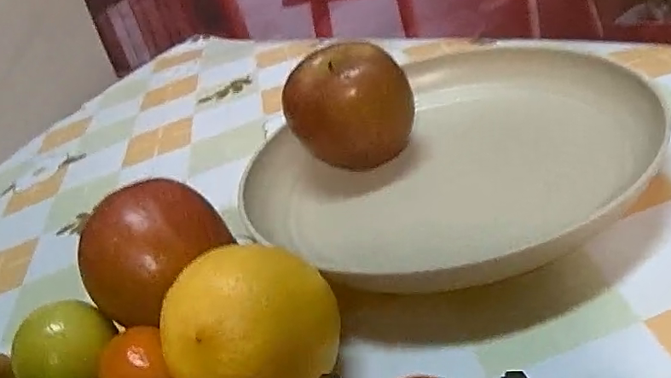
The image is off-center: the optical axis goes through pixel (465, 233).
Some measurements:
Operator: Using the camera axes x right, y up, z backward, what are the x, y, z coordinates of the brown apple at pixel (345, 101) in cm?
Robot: (-3.6, 6.2, -28.6)
